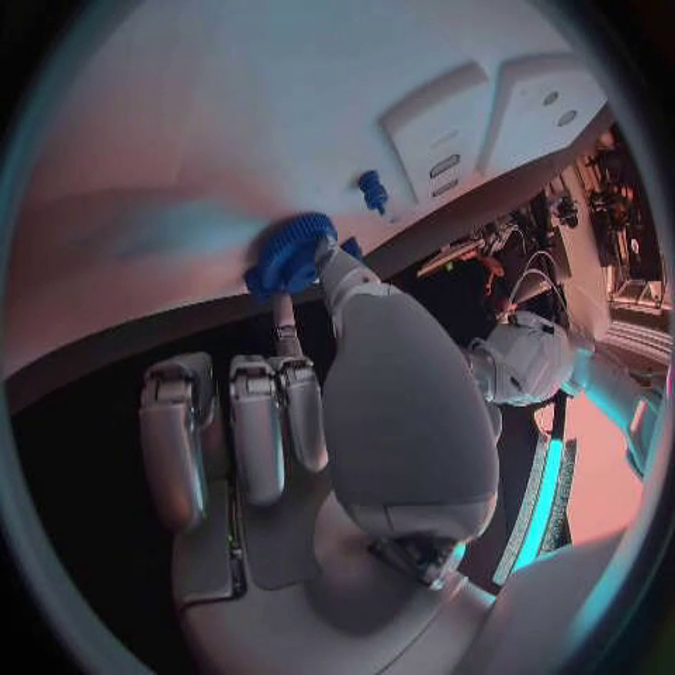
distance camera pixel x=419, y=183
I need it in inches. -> 4.4 inches
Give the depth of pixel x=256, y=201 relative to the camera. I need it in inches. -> 3.2 inches
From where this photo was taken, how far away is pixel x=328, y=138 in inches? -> 2.5 inches
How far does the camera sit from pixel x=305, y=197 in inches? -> 3.8 inches
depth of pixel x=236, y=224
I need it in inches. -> 3.5 inches
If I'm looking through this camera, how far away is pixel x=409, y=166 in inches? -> 3.5 inches
